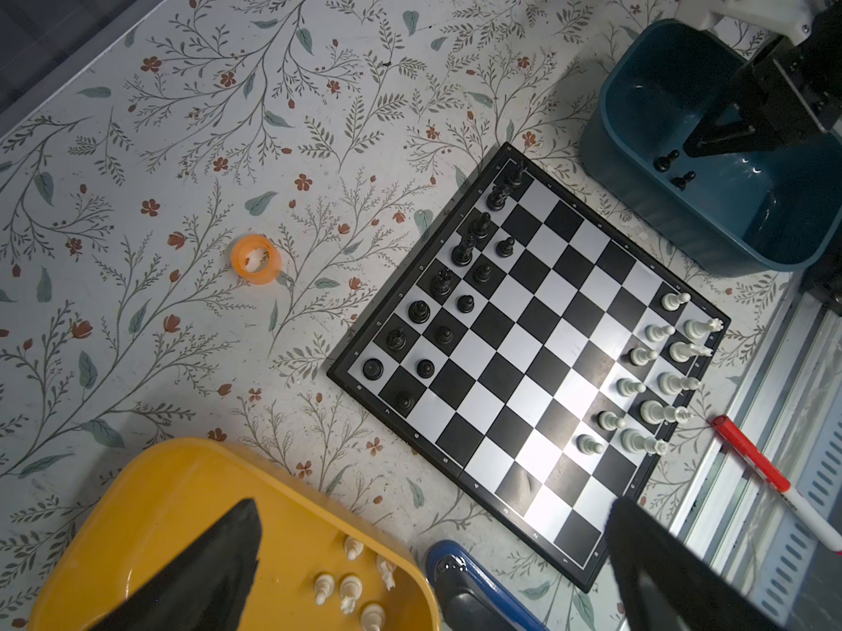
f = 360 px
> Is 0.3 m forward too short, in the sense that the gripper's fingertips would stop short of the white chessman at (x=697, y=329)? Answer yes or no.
No
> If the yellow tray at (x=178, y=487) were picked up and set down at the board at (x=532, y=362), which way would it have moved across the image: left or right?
Right
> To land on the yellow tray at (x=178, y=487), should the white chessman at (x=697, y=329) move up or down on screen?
Down
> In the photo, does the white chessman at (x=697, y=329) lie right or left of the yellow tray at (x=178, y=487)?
Right
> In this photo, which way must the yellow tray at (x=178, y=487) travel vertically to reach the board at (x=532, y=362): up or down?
Up
